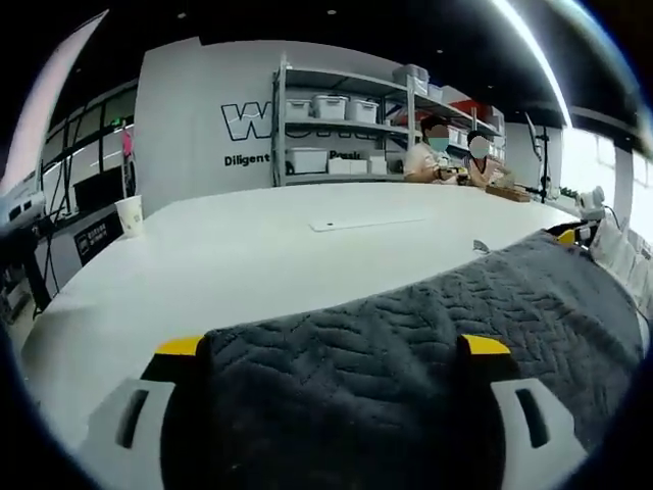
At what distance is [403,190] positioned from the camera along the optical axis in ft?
2.495

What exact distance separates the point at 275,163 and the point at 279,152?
1.514 ft

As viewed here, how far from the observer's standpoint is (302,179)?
210.8 cm

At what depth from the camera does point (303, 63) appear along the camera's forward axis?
201.5cm

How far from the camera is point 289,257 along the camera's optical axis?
0.801ft

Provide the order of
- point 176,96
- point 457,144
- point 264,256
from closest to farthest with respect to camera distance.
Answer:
point 264,256 → point 176,96 → point 457,144

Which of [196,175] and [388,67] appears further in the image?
[388,67]

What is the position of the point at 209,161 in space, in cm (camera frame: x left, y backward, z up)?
(137.4, -204.9, 93.2)

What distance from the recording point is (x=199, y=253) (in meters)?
0.251

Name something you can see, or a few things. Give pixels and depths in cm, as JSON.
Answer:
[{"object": "grey towel", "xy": [408, 347], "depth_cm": 11.5}]

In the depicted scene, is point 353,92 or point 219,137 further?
point 353,92

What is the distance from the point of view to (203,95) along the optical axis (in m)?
1.704

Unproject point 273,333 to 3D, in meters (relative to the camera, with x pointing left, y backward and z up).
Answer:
(0.036, -0.126, -0.057)

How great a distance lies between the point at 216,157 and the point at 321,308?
99.55 inches

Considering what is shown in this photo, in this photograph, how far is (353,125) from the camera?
1953mm

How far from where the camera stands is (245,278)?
0.201 m

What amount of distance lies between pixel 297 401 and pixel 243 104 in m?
2.725

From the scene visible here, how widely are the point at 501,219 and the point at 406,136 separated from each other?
256.6 centimetres
